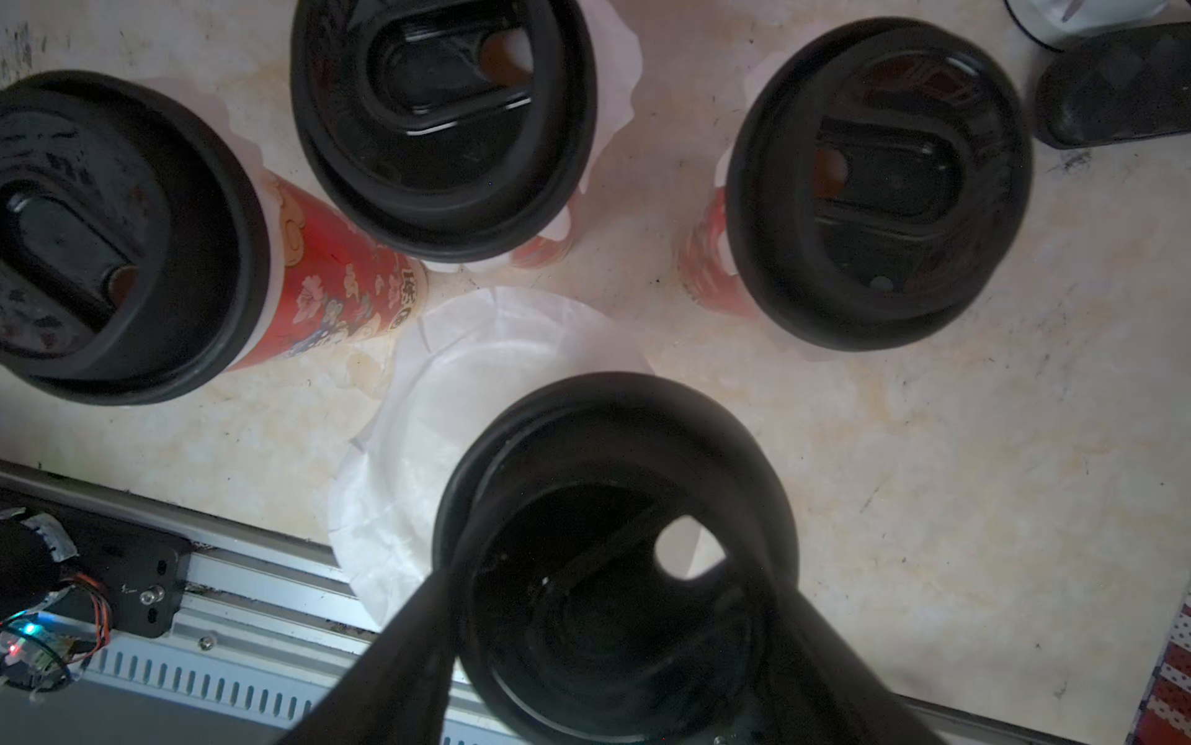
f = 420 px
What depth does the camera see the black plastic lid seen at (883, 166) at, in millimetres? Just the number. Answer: 117
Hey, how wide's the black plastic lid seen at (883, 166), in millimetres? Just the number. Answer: 81
